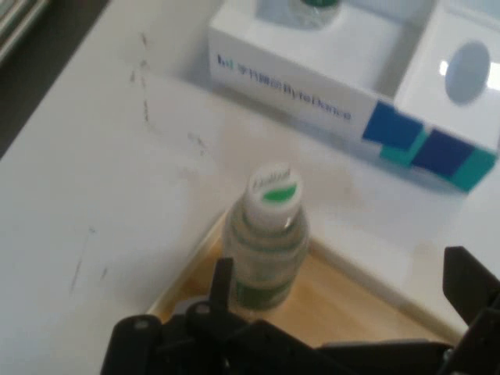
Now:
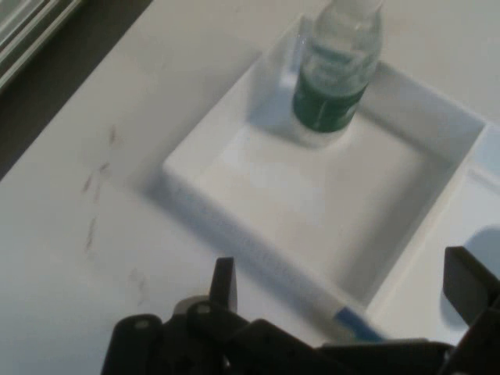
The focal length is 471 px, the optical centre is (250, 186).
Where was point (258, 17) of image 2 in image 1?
out of view
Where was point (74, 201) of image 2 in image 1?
[125, 90]
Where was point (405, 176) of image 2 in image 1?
[392, 41]
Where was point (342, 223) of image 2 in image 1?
[351, 79]
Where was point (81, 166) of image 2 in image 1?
[124, 64]
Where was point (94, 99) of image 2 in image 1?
[122, 14]
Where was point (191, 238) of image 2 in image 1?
[231, 105]
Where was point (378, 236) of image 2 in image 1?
[382, 84]
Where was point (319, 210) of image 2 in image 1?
[331, 72]
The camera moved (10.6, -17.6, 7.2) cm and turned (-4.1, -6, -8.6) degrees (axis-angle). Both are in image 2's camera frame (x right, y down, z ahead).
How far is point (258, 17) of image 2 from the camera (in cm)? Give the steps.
Same point in image 1: out of view, so can't triangulate
Depth ≈ 55.5 cm
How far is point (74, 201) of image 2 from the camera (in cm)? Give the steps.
Same point in image 1: (125, 90)
Lens distortion: small
Corrected for the turn = (125, 90) rotated by (4.1, 6, 8.6) degrees = (193, 43)
Parallax in y = 43 − 201 = -158 px
Pixels from centre = 43 − 186 = -143 px
Depth = (focal length × move down − pixels from centre × move ahead) ÷ parallax = (471 × (-17.6) − (-143) × 7.2) ÷ (-158) = (-8289.6 − (-1029.6)) ÷ (-158) = -7260 ÷ (-158) = 45.9 cm
